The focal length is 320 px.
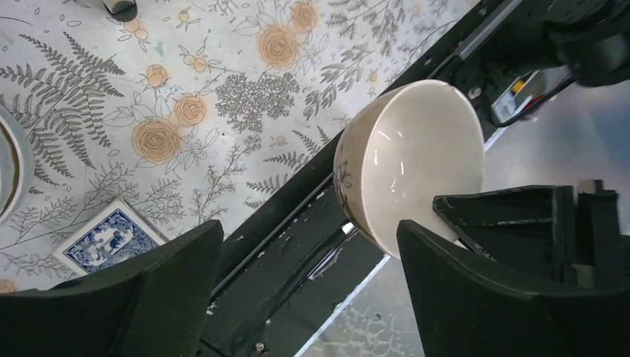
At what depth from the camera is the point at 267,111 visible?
320mm

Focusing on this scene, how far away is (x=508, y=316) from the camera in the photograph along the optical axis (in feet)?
0.215

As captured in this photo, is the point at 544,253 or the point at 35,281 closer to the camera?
the point at 544,253

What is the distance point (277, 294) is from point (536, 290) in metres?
0.317

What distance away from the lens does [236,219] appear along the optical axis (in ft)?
1.067

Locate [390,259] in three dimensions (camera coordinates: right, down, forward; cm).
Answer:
(9.3, 9.8, 40.1)

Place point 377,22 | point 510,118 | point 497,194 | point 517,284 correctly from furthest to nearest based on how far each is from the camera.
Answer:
point 510,118
point 377,22
point 497,194
point 517,284

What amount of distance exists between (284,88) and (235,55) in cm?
5.6

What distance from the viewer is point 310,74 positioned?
0.331 m

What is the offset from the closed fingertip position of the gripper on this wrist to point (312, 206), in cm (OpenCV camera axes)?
(-0.2, 0.8, 20.4)

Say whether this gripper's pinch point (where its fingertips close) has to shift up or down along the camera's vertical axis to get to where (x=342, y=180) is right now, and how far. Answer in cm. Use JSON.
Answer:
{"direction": "up", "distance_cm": 2.0}

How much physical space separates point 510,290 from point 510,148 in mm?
456

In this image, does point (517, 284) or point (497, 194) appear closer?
point (517, 284)

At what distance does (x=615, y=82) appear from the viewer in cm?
31.5

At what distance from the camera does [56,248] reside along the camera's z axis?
0.271 metres

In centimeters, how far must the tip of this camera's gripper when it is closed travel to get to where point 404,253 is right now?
4.4

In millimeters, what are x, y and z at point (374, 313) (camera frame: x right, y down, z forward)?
(73, 167, 404)

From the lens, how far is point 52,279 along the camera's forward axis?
27.4 cm

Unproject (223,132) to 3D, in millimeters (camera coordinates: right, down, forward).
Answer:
(-90, -47, 308)

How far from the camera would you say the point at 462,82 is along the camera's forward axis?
0.395 metres

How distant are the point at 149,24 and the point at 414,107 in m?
0.233

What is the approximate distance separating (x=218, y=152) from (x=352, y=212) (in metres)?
0.170

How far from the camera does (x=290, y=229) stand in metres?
0.347

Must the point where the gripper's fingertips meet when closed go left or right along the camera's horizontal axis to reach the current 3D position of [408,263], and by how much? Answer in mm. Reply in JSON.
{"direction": "right", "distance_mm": 41}

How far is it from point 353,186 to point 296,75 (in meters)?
0.183

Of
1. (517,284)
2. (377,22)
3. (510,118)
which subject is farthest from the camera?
(510,118)

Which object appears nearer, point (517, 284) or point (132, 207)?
point (517, 284)
